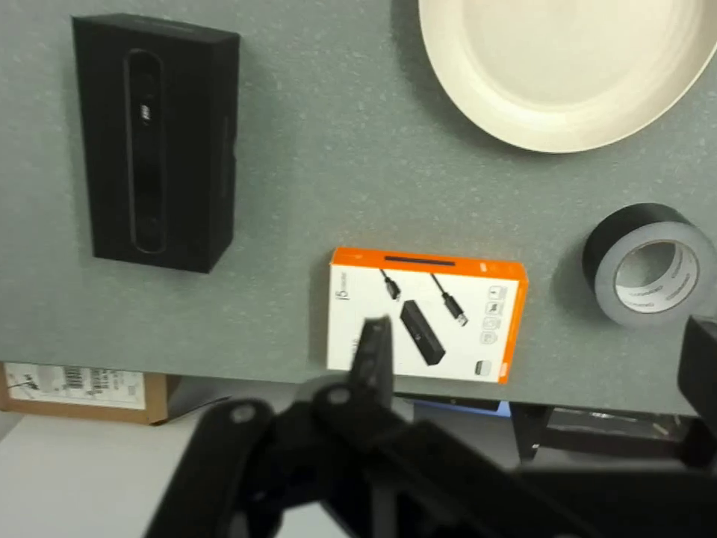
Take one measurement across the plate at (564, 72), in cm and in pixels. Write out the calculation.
Actual span ≈ 22.0 cm
Edge pixels: (438, 76), (697, 76)
Span in the image = 697 − 438 = 259 px
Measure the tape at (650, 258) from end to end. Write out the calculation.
Actual span ≈ 12.9 cm
Edge pixels: (600, 222), (692, 309)
Span in the image = √((692 − 600)² + (309 − 222)²) = 127 px
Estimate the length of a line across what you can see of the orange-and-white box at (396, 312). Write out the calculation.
Actual span ≈ 19.4 cm
Edge pixels: (329, 307), (519, 323)
Span in the image = √((519 − 329)² + (323 − 307)²) = 191 px
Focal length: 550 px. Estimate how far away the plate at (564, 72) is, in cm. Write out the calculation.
Depth = focal length × actual span ÷ span in the image = 550 × 22.0 ÷ 259 = 46.7 cm
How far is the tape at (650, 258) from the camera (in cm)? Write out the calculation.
Depth = focal length × actual span ÷ span in the image = 550 × 12.9 ÷ 127 = 55.9 cm
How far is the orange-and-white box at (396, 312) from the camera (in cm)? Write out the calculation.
Depth = focal length × actual span ÷ span in the image = 550 × 19.4 ÷ 191 = 55.9 cm
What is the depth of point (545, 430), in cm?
72.9
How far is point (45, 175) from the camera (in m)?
0.54
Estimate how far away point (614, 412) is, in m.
0.71
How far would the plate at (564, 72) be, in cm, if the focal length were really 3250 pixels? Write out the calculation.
Depth = focal length × actual span ÷ span in the image = 3250 × 22.0 ÷ 259 = 276.1 cm
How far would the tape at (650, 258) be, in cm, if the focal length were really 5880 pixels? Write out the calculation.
Depth = focal length × actual span ÷ span in the image = 5880 × 12.9 ÷ 127 = 597.3 cm
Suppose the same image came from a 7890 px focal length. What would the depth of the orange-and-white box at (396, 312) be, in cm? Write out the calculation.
Depth = focal length × actual span ÷ span in the image = 7890 × 19.4 ÷ 191 = 801.4 cm
